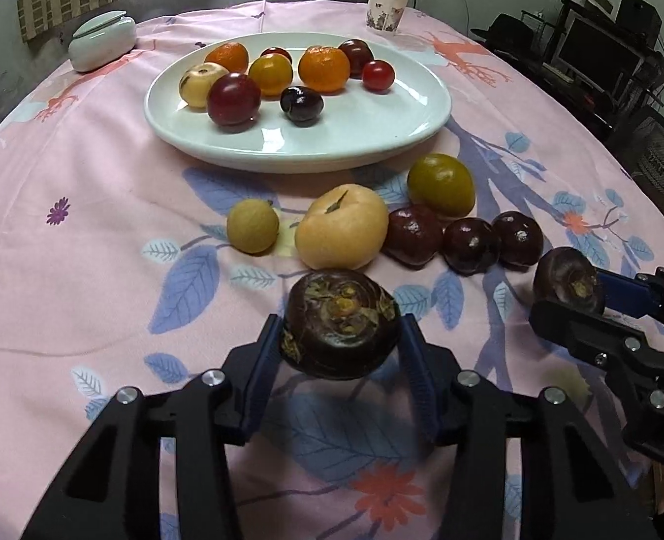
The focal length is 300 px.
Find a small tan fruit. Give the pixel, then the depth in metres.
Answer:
[251, 226], 0.134 metres

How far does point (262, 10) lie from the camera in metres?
0.42

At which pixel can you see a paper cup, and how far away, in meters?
[387,10], 0.346 meters

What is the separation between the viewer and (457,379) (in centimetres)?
7.7

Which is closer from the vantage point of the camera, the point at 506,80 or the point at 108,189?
the point at 108,189

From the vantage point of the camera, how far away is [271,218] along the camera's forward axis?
13.9 centimetres

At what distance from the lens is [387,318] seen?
0.365 ft

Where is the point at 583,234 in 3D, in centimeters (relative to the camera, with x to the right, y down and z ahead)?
(19.5, -2.3, 17.4)

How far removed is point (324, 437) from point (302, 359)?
0.03 metres

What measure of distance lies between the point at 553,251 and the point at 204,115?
0.26 m

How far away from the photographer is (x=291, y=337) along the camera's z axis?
111 millimetres

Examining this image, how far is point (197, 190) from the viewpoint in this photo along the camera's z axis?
0.17 metres

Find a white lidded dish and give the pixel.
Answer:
(103, 39)

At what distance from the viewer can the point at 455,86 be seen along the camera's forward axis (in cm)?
28.3

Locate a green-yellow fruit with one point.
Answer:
(441,185)

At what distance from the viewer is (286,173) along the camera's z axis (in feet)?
0.54

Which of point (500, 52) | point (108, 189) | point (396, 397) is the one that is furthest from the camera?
point (500, 52)

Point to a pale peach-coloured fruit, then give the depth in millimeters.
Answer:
(342,234), 126 millimeters

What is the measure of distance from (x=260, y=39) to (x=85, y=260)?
0.948 feet

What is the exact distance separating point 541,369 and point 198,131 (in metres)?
0.27

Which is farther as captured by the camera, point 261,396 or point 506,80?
point 506,80

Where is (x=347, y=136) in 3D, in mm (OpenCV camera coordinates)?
(11, -94, 200)

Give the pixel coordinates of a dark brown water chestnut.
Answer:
(340, 325)
